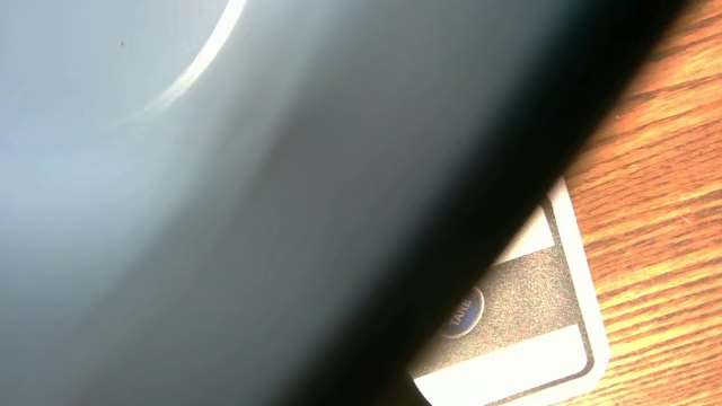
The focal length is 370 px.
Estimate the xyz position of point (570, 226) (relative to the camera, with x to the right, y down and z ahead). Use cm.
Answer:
(5.2, 0.5, 9.1)

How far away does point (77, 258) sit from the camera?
0.116 meters

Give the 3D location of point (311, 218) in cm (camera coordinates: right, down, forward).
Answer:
(-1.6, 0.4, 11.3)

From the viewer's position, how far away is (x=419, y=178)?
110 mm

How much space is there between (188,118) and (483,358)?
11.0 centimetres

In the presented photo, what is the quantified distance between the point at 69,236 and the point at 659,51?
0.607 feet

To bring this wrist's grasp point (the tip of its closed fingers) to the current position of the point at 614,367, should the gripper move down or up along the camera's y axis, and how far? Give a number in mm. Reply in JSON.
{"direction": "down", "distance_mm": 18}

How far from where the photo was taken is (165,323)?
115 mm

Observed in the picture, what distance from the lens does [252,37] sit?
0.353 ft

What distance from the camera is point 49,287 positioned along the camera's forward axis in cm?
11.6

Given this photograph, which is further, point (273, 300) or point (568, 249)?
point (273, 300)

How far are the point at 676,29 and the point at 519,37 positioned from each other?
0.042 metres

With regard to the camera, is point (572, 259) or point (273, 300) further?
point (273, 300)

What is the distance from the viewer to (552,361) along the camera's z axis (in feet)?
0.326

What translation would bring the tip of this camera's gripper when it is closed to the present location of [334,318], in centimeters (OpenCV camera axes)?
(-0.8, 0.2, 1.9)

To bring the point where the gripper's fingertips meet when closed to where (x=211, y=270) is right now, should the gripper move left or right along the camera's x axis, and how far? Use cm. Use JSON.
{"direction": "left", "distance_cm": 4.7}

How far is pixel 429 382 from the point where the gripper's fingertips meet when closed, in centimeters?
2.5

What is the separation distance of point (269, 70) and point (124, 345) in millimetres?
97

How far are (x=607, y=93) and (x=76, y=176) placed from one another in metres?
0.162

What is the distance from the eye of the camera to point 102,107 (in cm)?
11.1

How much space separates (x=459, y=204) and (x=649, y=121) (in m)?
0.059

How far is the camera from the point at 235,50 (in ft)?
0.355

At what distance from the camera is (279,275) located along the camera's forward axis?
114 mm

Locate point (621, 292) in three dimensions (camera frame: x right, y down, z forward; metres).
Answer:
(0.079, 0.027, 0.111)
